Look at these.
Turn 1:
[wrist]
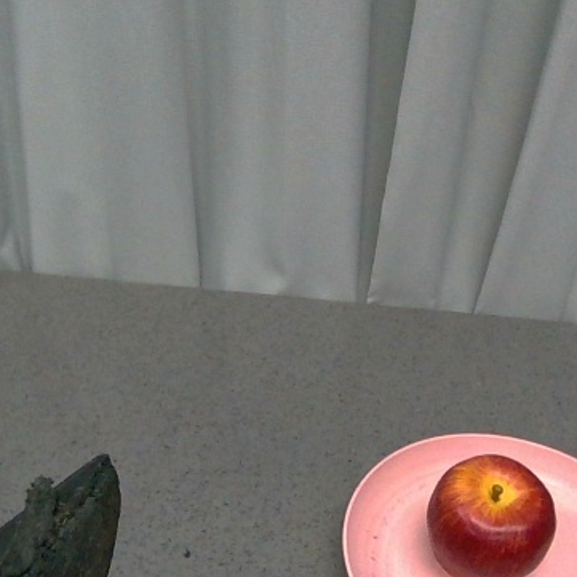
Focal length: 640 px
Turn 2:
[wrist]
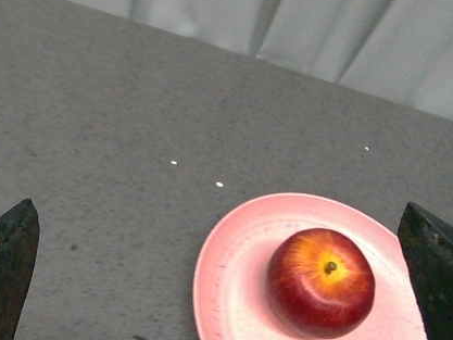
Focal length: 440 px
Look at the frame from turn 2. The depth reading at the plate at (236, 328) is thirty-four centimetres.
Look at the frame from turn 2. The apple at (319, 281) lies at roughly thirty-one centimetres from the camera.
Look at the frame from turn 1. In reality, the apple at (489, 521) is eight centimetres wide.
